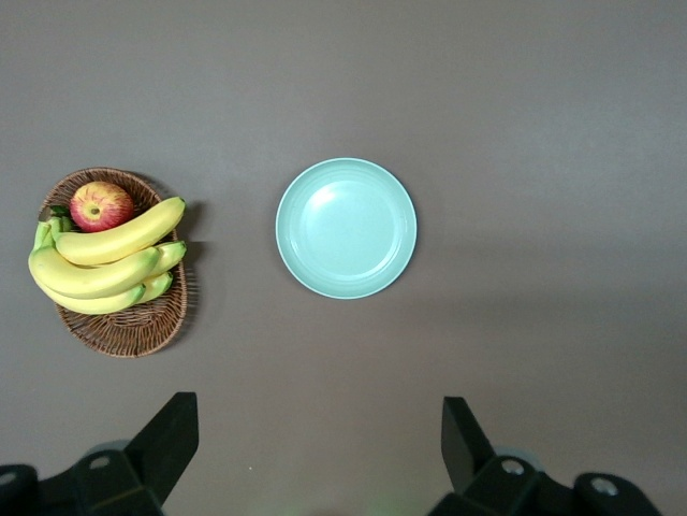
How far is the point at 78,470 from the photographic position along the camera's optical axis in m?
0.102

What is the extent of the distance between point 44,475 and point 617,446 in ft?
3.081

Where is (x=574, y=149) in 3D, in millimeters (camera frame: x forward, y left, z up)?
(582, -321, 159)

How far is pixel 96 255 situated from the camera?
0.539 m

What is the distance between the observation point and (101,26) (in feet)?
1.888

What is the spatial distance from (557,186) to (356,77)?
323 millimetres

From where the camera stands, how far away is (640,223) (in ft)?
1.956

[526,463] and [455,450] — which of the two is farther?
[455,450]

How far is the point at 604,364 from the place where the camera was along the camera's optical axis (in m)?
0.631

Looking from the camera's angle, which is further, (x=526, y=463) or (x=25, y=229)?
(x=25, y=229)

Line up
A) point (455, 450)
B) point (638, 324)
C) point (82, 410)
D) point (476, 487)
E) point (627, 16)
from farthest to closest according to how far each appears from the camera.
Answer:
point (82, 410) > point (638, 324) > point (627, 16) > point (455, 450) > point (476, 487)

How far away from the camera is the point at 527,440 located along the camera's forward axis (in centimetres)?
65.5

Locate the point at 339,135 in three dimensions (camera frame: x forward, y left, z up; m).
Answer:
(0.589, 0.010, 0.179)

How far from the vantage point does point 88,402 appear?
0.671 m

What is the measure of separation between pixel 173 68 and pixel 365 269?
394 mm

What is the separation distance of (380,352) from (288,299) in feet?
0.534

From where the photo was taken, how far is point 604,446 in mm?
651
